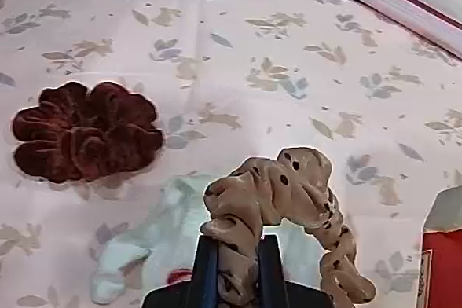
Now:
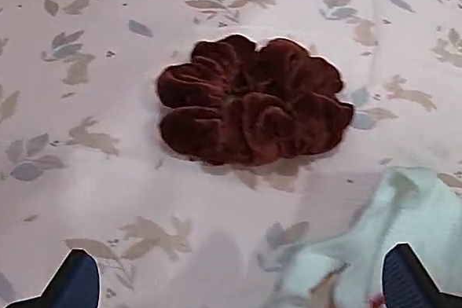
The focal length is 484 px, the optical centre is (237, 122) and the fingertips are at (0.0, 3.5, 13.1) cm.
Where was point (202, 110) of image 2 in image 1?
[43, 143]
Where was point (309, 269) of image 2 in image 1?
[118, 254]
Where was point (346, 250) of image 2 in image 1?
[145, 240]
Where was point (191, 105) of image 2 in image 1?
[34, 139]
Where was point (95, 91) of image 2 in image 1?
out of view
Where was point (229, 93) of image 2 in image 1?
[65, 128]
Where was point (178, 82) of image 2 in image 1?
[26, 122]
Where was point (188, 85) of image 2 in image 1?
[32, 124]
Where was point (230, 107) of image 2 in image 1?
[63, 139]
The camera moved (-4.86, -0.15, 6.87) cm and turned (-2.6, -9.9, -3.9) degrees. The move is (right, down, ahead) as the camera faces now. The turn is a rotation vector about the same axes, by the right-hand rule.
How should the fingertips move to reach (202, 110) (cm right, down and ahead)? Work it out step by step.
Same point in image 1: (43, 143)
Lens distortion: too large to triangulate
Estimated depth ≈ 20.0 cm
Right of the camera = (x - centre x) × depth / focal length = (202 - 237) × 20.0 / 484 = -1.4 cm
Down from the camera = (y - centre y) × depth / focal length = (110 - 122) × 20.0 / 484 = -0.5 cm
From the fingertips = (right, down, depth) - fingertips = (-1.4, -0.5, 20.0) - (0.0, 3.5, 13.1) = (-1.4, -4.0, 6.9) cm
Between the fingers? no
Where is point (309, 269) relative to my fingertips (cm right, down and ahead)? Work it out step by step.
Same point in image 1: (118, 254)
Lens distortion: too large to triangulate
Estimated depth ≈ 17.7 cm
Right of the camera ≈ 2.8 cm
Down from the camera ≈ 5.6 cm
From the fingertips = (right, down, depth) - fingertips = (2.8, 5.6, 17.7) - (0.0, 3.5, 13.1) = (2.8, 2.1, 4.6) cm
Between the fingers? no
